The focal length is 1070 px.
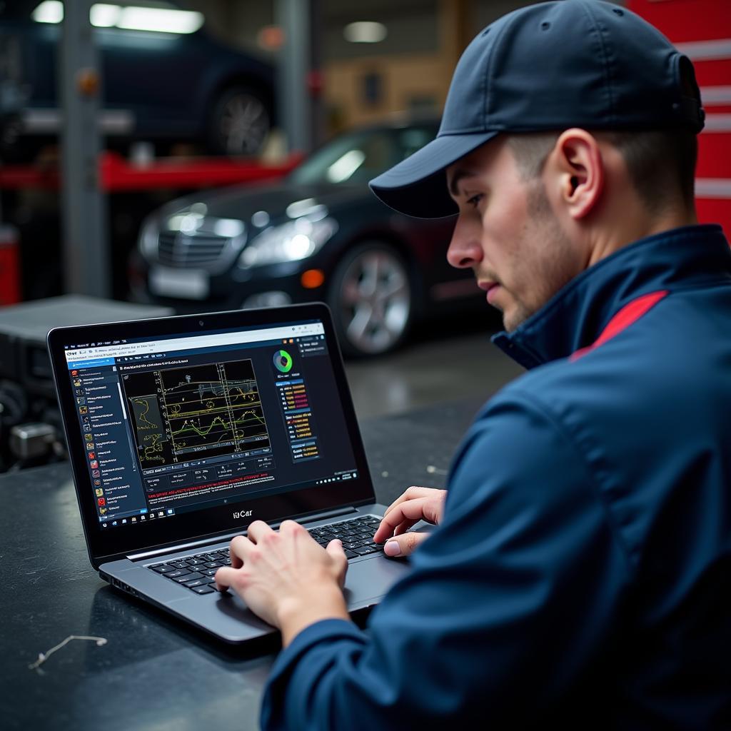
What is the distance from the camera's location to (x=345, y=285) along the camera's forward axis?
6.16 m

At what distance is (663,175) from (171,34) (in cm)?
861

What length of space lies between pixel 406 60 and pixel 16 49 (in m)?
13.5

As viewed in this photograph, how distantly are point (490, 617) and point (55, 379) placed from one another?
79 cm

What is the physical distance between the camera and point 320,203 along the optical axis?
632 centimetres

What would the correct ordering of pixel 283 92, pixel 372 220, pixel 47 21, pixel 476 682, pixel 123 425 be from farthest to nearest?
pixel 283 92, pixel 47 21, pixel 372 220, pixel 123 425, pixel 476 682

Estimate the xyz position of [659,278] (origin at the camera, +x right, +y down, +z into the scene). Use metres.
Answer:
(0.27, -0.08, 0.97)

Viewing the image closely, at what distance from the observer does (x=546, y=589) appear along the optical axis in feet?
2.62

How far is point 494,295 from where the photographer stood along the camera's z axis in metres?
1.10

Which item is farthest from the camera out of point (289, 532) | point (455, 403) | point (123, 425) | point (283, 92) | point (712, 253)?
point (283, 92)

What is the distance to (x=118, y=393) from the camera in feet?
4.66

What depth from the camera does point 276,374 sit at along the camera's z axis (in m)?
1.55

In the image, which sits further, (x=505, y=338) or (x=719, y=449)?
(x=505, y=338)

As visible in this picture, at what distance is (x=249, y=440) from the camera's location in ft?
4.89

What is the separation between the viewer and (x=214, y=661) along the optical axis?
113 cm

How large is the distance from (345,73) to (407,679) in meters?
21.1

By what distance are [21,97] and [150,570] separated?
22.8ft

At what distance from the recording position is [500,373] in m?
6.20

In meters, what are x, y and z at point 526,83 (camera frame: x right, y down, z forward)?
(0.15, -0.26, 0.97)

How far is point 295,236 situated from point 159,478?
15.6 feet

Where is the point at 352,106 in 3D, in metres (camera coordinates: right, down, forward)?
(-0.26, -5.08, 20.91)

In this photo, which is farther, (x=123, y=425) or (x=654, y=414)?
(x=123, y=425)

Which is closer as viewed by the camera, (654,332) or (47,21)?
(654,332)
